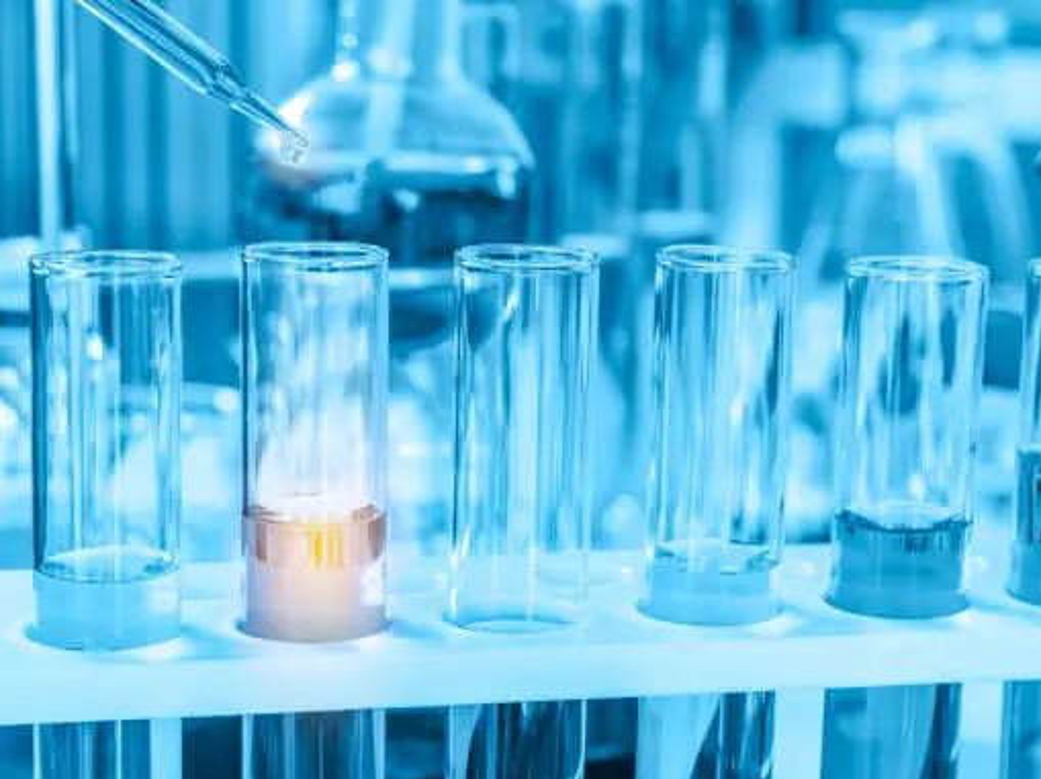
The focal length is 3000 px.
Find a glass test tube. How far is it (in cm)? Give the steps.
Location: (315, 440)
Edges: (315, 244), (315, 640)
Apparent size = 640 − 244 = 396 px
Physical size ≈ 4.5 cm
Distance from the camera = focal length × physical size ÷ apparent size = 3000 × 4.5 ÷ 396 = 34.1 cm
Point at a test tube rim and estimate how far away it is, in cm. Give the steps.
Location: (109, 266)
Edges: (31, 264), (183, 268)
Apparent size = √((183 − 31)² + (268 − 264)²) = 152 px
Physical size ≈ 1.7 cm
Distance from the camera = focal length × physical size ÷ apparent size = 3000 × 1.7 ÷ 152 = 33.6 cm
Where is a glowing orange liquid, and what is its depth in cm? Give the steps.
Location: (313, 575)
Edges: (246, 575), (383, 573)
Apparent size = √((383 − 246)² + (575 − 573)²) = 137 px
Physical size ≈ 1.5 cm
Distance from the camera = focal length × physical size ÷ apparent size = 3000 × 1.5 ÷ 137 = 32.8 cm
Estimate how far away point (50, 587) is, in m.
0.332
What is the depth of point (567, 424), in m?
0.343
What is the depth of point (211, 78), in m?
0.349
